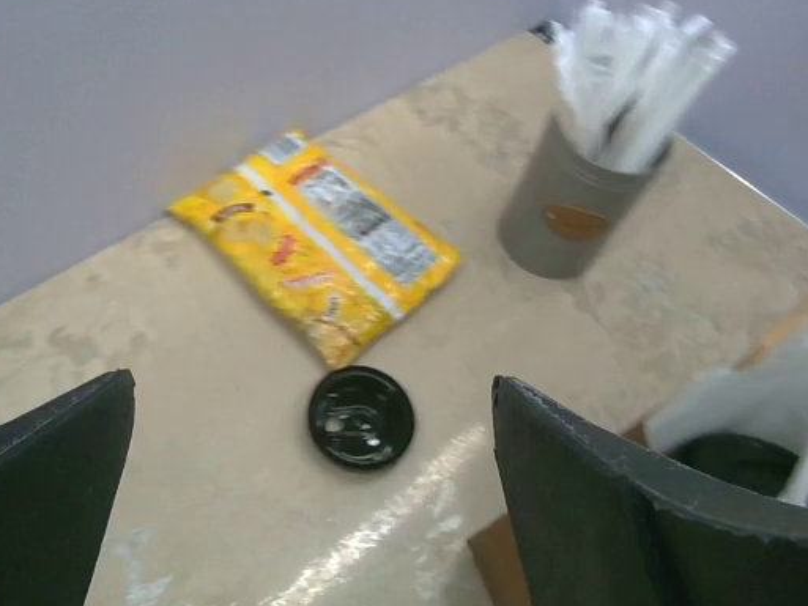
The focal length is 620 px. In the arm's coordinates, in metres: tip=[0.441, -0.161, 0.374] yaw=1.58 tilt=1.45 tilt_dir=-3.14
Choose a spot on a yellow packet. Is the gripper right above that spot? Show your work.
Yellow packet: pixel (331, 254)
Going straight down, the gripper lands at: (300, 601)
Error right in the picture ≈ 0.020 m
Error up in the picture ≈ 0.288 m
Picture right, in the arm's axes = (cos(yaw), sin(yaw)) = (cos(1.58), sin(1.58)) = (-0.009, 1.000)
Picture up, in the arm's axes = (-sin(yaw), cos(yaw)) = (-1.000, -0.009)
Move = error right * picture right + error up * picture up = 0.020 * (-0.009, 1.000) + 0.288 * (-1.000, -0.009) = (-0.288, 0.017) m
Target = tip + move = (0.441, -0.161) + (-0.288, 0.017) = (0.153, -0.144) m
Length of the move = sqrt((-0.288)^2 + 0.017^2) = 0.289 m
Lined up (within 0.02 m)? 0.289 >= 0.02, so no
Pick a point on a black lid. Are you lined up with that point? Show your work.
Black lid: pixel (359, 416)
Going straight down, the gripper lands at: (300, 601)
Error right in the picture ≈ 0.044 m
Error up in the picture ≈ 0.138 m
Picture right, in the arm's axes = (cos(yaw), sin(yaw)) = (cos(1.58), sin(1.58)) = (-0.009, 1.000)
Picture up, in the arm's axes = (-sin(yaw), cos(yaw)) = (-1.000, -0.009)
Move = error right * picture right + error up * picture up = 0.044 * (-0.009, 1.000) + 0.138 * (-1.000, -0.009) = (-0.138, 0.043) m
Target = tip + move = (0.441, -0.161) + (-0.138, 0.043) = (0.303, -0.118) m
Length of the move = sqrt((-0.138)^2 + 0.043^2) = 0.145 m
Lined up (within 0.02 m)? 0.145 >= 0.02, so no
